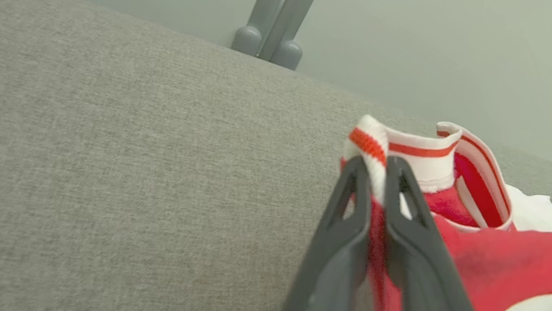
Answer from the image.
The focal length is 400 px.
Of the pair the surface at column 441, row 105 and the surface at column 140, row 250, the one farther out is the surface at column 441, row 105.
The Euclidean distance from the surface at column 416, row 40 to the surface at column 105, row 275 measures 24.9 in.
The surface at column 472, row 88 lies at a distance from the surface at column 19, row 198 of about 30.3 in.
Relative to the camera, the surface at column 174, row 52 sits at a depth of 12.3 in.
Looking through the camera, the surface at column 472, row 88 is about 29.5 in away.
